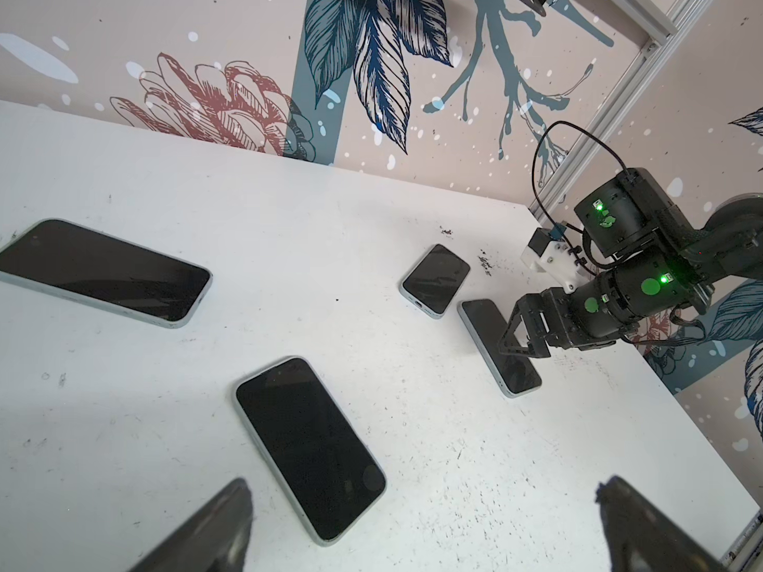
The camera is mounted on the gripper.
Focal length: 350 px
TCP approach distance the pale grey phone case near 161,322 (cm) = 21.3
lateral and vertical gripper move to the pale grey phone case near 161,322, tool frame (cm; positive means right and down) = (-24.0, 7.8)
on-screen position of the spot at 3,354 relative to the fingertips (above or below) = above
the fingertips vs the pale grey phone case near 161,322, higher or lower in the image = lower
